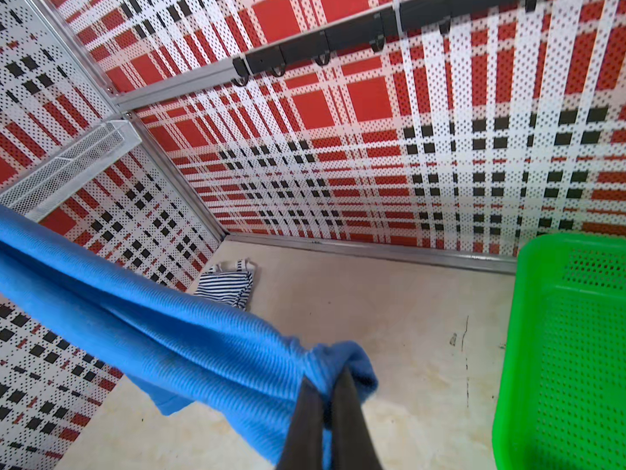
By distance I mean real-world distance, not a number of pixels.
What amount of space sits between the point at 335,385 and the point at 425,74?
45.7cm

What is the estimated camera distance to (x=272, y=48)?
44.9 centimetres

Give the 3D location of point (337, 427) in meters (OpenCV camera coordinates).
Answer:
(0.006, 0.043, 0.070)

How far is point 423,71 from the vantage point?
0.417m

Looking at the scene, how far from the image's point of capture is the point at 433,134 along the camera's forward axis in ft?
1.592

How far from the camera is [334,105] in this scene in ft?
1.714

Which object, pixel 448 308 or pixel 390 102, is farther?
pixel 448 308

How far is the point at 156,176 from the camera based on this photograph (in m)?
0.863

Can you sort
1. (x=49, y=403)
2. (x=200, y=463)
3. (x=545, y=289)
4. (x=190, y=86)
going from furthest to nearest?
(x=49, y=403), (x=190, y=86), (x=200, y=463), (x=545, y=289)

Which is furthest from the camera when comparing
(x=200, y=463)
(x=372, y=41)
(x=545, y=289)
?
(x=200, y=463)

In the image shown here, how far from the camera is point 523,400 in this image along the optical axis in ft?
1.285

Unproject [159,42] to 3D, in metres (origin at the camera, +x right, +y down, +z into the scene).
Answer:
(-0.300, -0.355, 0.571)

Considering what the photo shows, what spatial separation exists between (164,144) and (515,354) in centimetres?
89.9

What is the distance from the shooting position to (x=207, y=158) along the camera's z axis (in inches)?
31.18

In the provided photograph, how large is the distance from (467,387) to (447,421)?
5.8cm

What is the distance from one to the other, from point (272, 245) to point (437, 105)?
585 mm

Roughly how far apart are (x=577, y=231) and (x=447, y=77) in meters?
0.351

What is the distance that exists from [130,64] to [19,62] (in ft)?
0.664

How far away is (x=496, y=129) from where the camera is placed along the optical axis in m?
0.435

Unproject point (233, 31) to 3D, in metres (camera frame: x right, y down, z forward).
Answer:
(-0.134, -0.325, 0.491)

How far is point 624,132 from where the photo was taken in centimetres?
36.2

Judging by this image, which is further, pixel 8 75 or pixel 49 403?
pixel 49 403

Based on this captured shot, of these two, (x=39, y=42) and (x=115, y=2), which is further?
(x=39, y=42)
